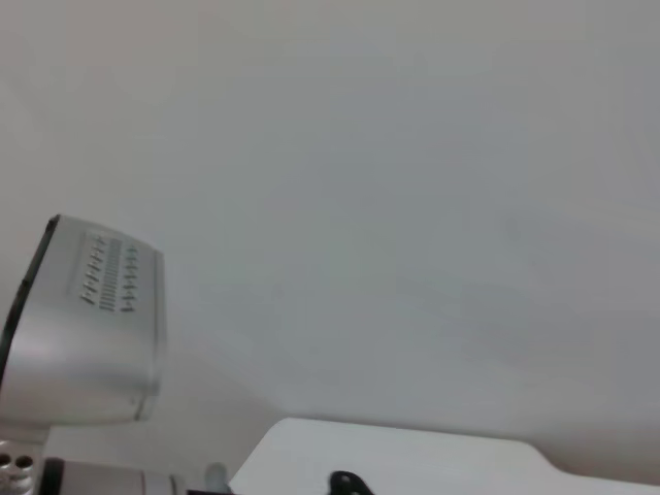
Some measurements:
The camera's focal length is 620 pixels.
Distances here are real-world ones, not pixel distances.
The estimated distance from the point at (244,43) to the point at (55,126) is 27.6 cm.
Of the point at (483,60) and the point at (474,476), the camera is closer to the point at (483,60).
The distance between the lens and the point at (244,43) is 37.0 cm.
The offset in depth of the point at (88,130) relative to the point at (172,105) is 8.7 cm.
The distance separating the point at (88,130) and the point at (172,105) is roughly 12.9 cm.
